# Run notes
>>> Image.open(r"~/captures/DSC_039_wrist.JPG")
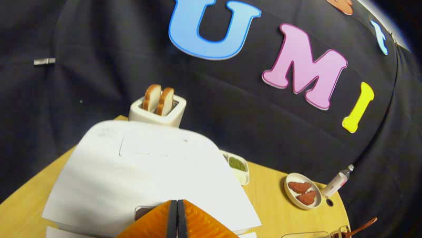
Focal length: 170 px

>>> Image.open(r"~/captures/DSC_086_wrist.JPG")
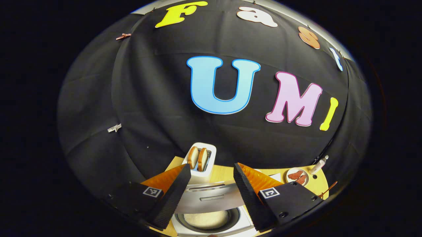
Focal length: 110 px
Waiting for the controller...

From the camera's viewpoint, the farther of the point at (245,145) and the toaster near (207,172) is the point at (245,145).
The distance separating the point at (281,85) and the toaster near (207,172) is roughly 0.555 m.
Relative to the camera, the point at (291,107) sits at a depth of 0.436 m.
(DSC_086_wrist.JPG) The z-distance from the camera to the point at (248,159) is 0.603 m.
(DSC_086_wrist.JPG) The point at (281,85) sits 0.402 m from the camera.
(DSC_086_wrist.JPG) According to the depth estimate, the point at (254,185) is 0.085 m from the camera.
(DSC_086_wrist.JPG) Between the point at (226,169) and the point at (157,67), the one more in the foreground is the point at (157,67).
